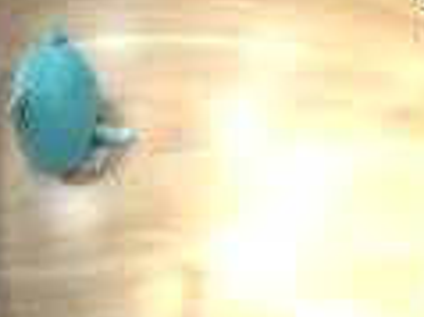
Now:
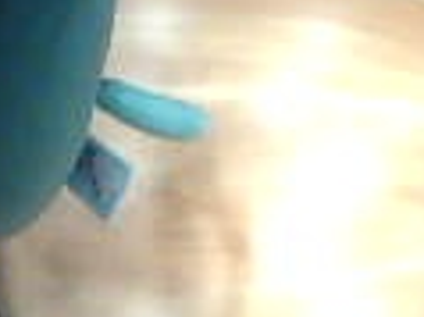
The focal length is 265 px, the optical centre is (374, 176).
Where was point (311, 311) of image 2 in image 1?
[222, 178]
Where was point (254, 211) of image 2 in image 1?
[185, 106]
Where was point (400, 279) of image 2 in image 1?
[295, 162]
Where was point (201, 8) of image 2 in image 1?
out of view
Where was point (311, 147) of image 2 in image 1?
[226, 69]
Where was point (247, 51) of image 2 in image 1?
[187, 16]
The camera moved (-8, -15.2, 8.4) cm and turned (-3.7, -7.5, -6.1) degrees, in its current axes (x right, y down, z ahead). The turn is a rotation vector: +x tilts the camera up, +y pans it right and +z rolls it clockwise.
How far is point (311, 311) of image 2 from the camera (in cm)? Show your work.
Same point in image 1: (222, 178)
Lens distortion: too large to triangulate
Depth by eye ≈ 21.7 cm
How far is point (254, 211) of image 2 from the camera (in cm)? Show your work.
Same point in image 1: (185, 106)
Lens distortion: too large to triangulate
Depth by eye ≈ 20.5 cm
